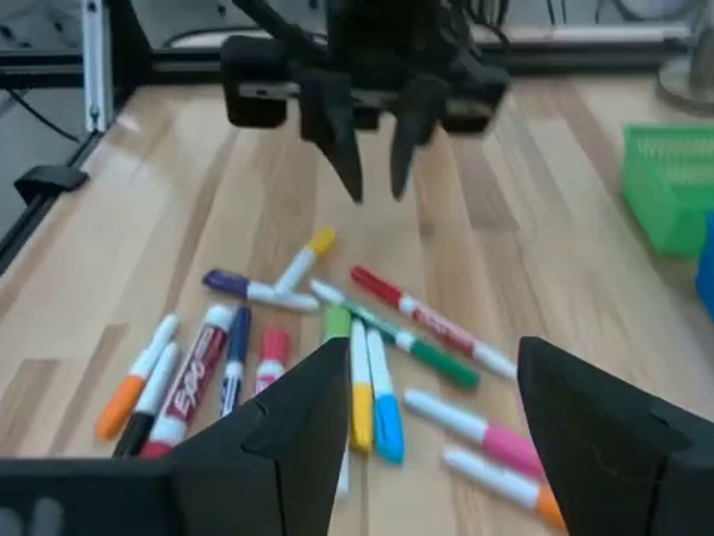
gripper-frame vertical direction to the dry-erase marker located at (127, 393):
down
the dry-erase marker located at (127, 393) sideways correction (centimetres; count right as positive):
-16
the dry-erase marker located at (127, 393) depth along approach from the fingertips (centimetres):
14
